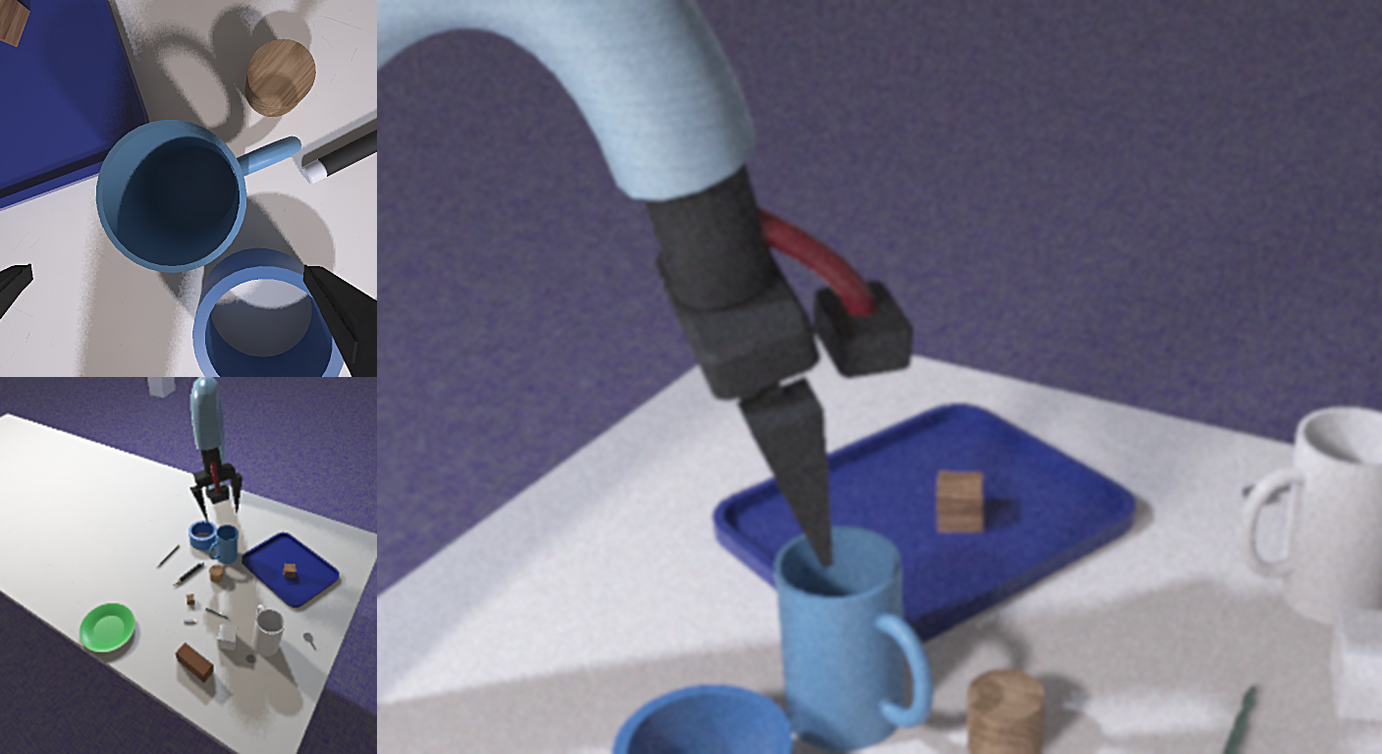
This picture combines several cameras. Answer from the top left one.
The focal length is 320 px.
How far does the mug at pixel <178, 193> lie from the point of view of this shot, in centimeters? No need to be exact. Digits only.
24

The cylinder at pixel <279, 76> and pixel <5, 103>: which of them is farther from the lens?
pixel <5, 103>

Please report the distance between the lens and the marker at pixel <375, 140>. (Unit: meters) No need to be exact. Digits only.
0.21

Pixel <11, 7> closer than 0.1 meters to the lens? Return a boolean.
false

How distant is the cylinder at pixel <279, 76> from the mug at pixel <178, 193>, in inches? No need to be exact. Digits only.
4

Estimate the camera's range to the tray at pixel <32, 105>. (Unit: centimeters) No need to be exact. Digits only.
25

